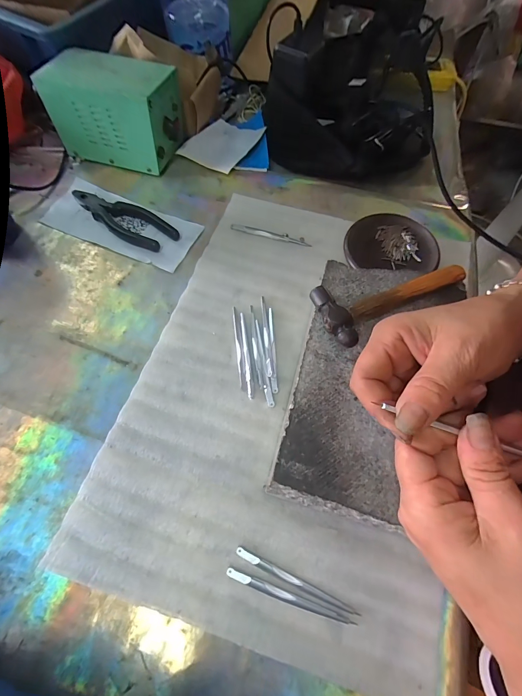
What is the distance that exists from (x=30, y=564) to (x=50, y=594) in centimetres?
3.1

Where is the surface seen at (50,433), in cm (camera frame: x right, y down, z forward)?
(-20.7, 8.5, 32.3)

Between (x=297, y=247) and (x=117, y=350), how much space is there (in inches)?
10.00

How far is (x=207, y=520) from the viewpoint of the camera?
28.9cm

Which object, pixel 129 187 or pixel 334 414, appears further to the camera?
pixel 129 187

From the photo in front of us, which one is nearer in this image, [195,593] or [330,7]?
[195,593]

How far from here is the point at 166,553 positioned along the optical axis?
0.913 feet

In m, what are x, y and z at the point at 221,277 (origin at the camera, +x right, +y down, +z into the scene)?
(-0.048, -0.086, 0.398)

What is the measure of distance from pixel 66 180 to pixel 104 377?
13.04 inches

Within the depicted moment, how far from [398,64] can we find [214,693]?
883 mm

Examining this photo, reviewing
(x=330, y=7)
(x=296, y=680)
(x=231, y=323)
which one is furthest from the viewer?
(x=330, y=7)

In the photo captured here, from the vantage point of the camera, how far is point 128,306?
15.33 inches

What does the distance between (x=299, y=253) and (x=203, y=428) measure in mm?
248

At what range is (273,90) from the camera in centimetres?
49.2

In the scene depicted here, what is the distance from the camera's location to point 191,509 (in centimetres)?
29.2

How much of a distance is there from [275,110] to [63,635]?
0.659m

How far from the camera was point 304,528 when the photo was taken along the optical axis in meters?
0.287

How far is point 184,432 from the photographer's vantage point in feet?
1.056

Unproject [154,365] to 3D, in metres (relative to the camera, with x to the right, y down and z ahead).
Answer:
(-0.114, 0.019, 0.351)

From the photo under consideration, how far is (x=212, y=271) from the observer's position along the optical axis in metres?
0.399

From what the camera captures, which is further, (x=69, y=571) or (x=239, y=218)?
(x=239, y=218)

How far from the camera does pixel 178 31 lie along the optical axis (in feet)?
1.695

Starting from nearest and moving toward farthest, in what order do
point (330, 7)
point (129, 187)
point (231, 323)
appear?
point (231, 323)
point (129, 187)
point (330, 7)
